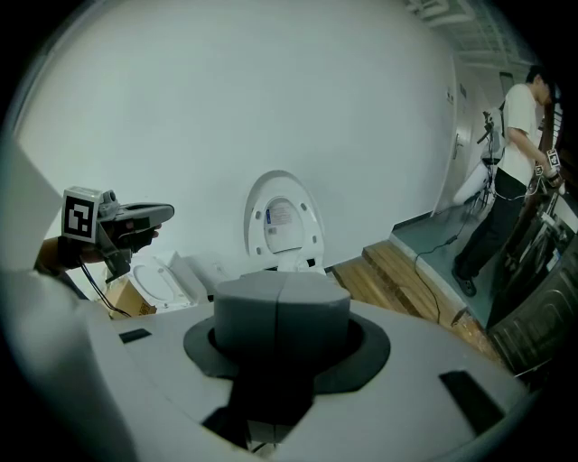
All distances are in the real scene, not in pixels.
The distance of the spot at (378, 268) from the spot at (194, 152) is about 155.9 cm.
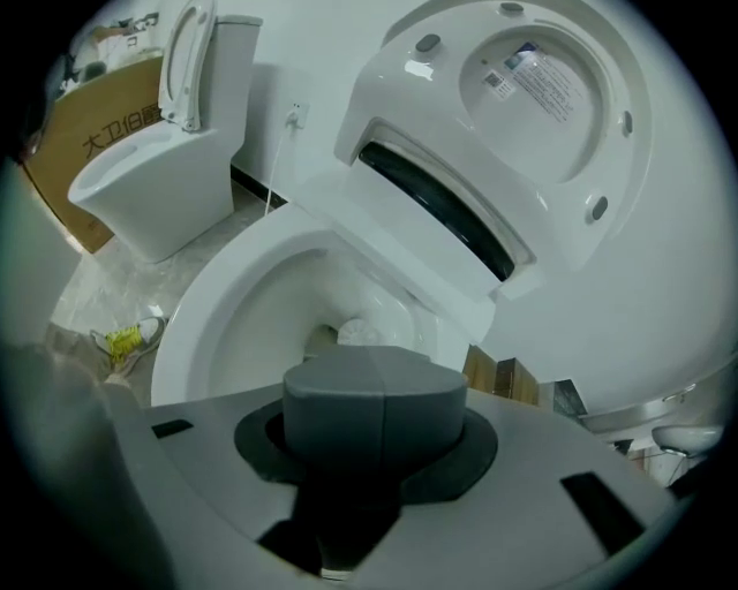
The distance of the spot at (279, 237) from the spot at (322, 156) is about 41.9 cm.
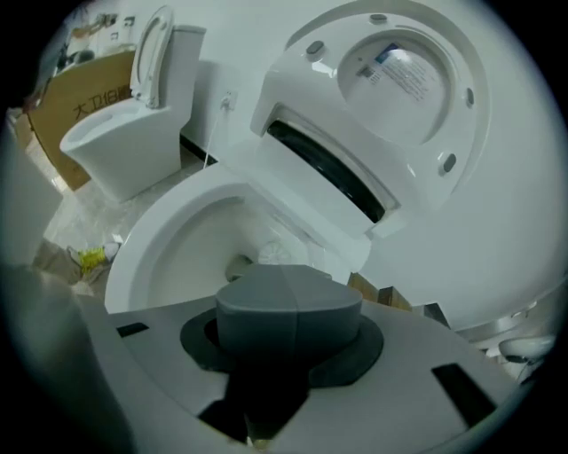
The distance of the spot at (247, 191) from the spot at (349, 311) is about 29.9 cm.
